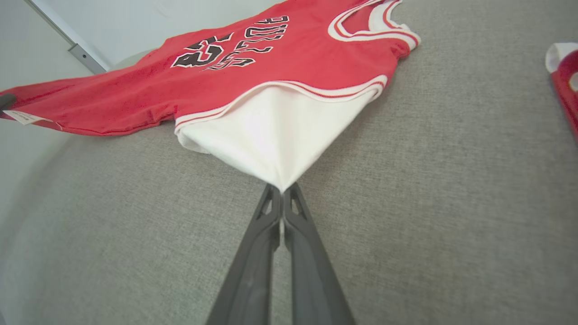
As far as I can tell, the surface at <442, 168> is 112 mm from the camera.
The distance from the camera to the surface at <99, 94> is 254 mm.
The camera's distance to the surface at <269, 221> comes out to 77 mm.
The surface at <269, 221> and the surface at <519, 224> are 106 mm apart.
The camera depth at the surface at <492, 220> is 94 mm.
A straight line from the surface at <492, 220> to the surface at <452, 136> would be 47 mm long.
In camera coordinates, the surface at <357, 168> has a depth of 125 mm.
